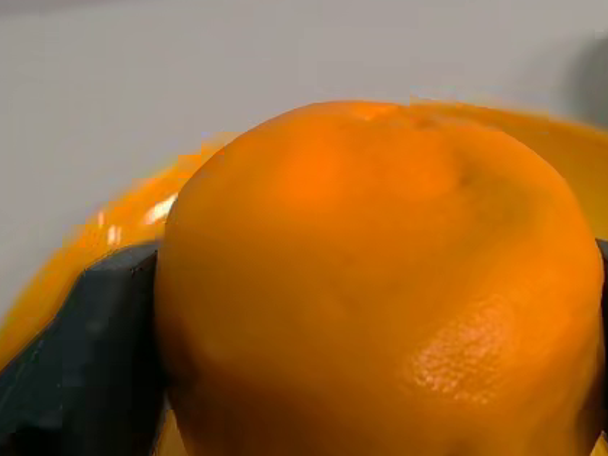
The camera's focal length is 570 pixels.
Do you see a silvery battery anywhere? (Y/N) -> N
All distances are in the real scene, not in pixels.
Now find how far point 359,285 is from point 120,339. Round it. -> about 3 cm
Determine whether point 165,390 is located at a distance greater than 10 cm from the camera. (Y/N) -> N
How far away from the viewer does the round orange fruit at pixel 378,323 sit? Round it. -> about 6 cm
